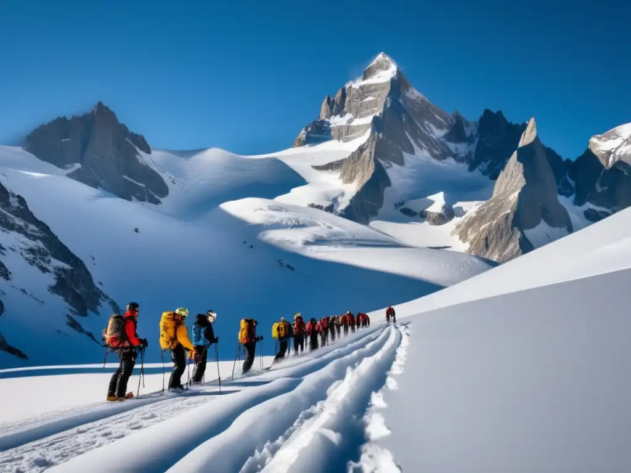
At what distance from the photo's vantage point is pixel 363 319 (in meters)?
39.5

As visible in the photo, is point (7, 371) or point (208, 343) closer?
point (208, 343)

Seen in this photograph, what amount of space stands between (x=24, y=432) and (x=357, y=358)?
28.9ft

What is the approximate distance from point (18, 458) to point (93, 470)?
5.21 ft

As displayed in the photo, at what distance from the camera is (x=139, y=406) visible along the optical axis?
26.2ft

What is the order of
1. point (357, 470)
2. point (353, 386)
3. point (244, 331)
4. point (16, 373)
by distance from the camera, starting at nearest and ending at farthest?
point (357, 470)
point (353, 386)
point (244, 331)
point (16, 373)

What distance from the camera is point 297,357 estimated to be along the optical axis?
18.7 metres

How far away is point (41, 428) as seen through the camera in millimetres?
6152

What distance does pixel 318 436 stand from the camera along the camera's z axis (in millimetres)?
4934

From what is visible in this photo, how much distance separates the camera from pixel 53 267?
4722cm

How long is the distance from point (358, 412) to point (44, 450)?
11.9 ft

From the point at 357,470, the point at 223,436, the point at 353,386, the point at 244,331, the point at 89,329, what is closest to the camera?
the point at 357,470

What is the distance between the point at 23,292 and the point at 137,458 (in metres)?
42.6

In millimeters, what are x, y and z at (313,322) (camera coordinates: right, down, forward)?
(-72, 4026, 22203)

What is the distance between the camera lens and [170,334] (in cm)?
978

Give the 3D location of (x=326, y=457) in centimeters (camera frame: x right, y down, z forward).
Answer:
(10, 205, 439)

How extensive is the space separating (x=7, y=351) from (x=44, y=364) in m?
2.70

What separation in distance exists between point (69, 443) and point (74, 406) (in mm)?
4032

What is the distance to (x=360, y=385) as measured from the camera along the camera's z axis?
8227 mm

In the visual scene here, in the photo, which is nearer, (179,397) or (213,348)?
(179,397)

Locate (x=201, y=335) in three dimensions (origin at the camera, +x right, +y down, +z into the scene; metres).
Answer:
(-2.66, 2.30, 11.04)

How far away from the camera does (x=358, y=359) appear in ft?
43.0

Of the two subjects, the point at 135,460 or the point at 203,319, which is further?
the point at 203,319
